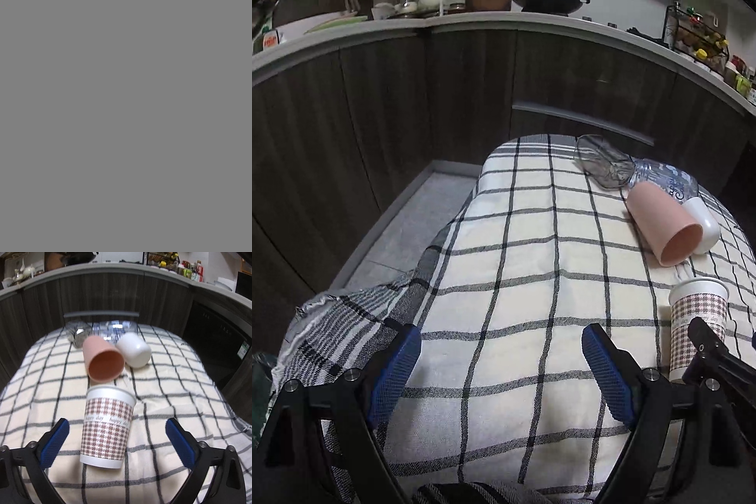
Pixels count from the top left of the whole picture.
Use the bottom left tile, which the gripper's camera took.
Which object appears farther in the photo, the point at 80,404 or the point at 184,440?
the point at 80,404

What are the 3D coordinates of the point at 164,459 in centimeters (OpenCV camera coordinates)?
(6.1, 12.2, 14.4)

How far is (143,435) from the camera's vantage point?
0.562 feet

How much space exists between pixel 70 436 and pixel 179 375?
0.27m

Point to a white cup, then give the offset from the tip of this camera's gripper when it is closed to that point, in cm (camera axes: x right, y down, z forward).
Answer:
(135, 351), offset (2.8, -10.0, 11.9)

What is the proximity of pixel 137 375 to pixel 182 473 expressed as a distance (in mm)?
217

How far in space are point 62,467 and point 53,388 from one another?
157mm

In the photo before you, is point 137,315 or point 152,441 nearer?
point 152,441

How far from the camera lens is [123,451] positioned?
12.1cm

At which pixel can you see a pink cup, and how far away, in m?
[104,360], 0.243 m

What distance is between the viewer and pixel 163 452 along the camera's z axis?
5.97 inches

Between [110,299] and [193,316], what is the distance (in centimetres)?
63.3

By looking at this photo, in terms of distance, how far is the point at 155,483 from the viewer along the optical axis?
0.380 ft

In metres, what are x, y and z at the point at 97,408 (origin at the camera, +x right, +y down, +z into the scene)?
(-0.032, 0.034, 0.130)

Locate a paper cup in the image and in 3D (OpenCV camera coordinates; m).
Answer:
[108,426], at (-0.018, 0.052, 0.119)

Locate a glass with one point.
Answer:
(76,333)

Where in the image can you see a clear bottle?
[115, 329]

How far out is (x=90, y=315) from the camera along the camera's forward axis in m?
0.79

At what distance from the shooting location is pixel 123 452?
12.3 cm

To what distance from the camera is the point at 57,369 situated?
0.831 feet

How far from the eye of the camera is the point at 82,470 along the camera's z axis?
0.12 metres

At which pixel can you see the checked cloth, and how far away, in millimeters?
(173, 391), 243 millimeters

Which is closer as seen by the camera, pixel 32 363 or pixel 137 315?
pixel 32 363
